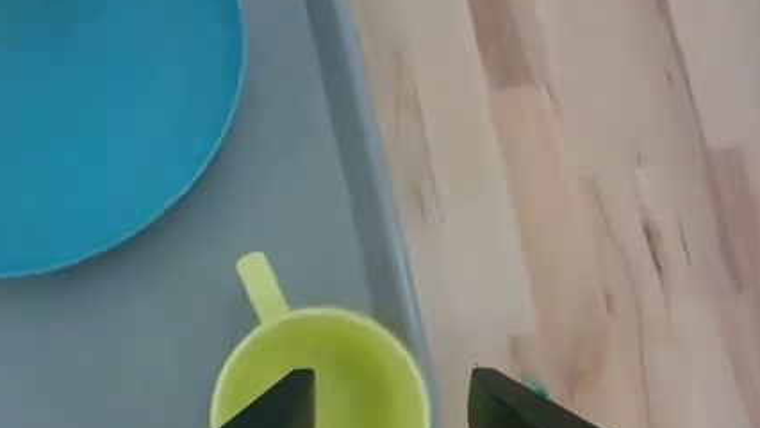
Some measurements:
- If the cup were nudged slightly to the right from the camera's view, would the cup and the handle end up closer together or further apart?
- further apart
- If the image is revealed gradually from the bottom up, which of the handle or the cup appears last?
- the handle
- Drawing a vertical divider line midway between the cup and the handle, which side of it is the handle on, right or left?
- left
